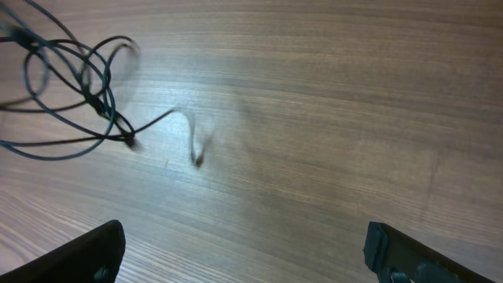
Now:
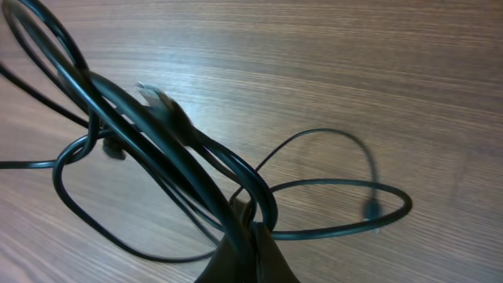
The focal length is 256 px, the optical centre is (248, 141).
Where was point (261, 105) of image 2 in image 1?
[272, 116]
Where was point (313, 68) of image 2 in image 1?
[314, 86]
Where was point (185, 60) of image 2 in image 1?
[206, 81]
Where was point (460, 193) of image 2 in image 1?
[437, 182]
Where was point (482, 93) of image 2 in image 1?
[447, 103]
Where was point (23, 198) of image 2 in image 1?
[49, 205]
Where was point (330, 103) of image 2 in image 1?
[329, 113]
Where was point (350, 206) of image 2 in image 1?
[349, 197]
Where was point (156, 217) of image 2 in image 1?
[179, 215]
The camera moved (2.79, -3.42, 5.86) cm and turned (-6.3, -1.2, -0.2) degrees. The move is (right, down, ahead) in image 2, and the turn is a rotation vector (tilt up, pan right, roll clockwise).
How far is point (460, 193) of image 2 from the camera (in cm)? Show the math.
Same point in image 1: (437, 182)
Lens distortion: small
With the camera's turn undone = (437, 182) rotated by (6.3, 1.2, 0.2) degrees = (443, 155)
Disparity in y = 155 - 193 = -38 px
Pixels from centre = 155 - 141 = 14 px
Depth = (focal length * move down - pixels from centre * move ahead) / disparity = (256 * (-3.42) - 14 * 5.86) / (-38) = (-875.52 - 82.04) / (-38) = -957.56 / (-38) = 25.2 cm
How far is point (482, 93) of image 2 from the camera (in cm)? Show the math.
Same point in image 1: (447, 103)
Lens distortion: small
With the camera's turn undone = (447, 103) rotated by (6.3, 1.2, 0.2) degrees = (461, 73)
Disparity in x = 461 - 482 = -21 px
Pixels from centre = 461 - 248 = 213 px
Depth = (focal length * move right - pixels from centre * move ahead) / disparity = (256 * 2.79 - 213 * 5.86) / (-21) = (714.24 - 1248.18) / (-21) = -533.94 / (-21) = 25.4 cm
